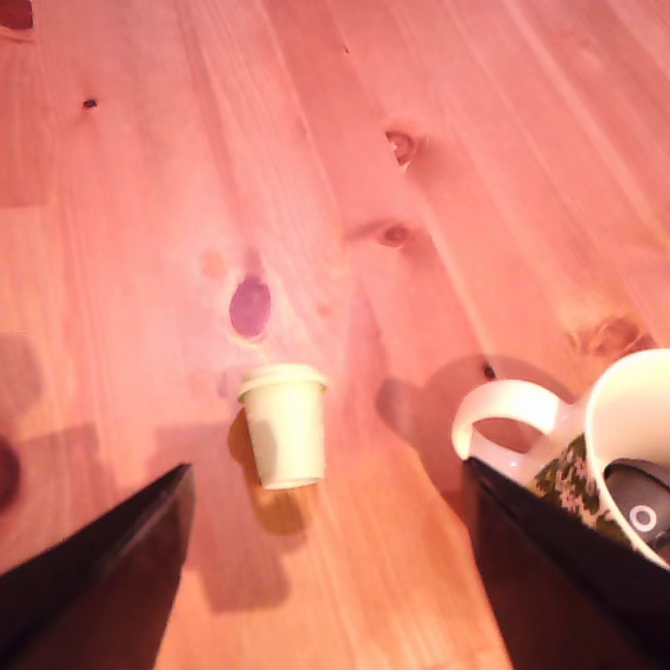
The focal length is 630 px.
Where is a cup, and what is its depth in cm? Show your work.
Location: (278, 397)
Opposite edges: (282, 365), (282, 487)
Apparent size = 487 - 365 = 122 px
Real size ≈ 4.6 cm
Depth = focal length × real size / apparent size = 630 × 4.6 / 122 = 23.8 cm
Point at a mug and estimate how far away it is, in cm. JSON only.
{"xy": [663, 408], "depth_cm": 22.9}
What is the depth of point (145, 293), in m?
0.284
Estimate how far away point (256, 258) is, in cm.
30.5
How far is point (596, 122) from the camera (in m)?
0.406
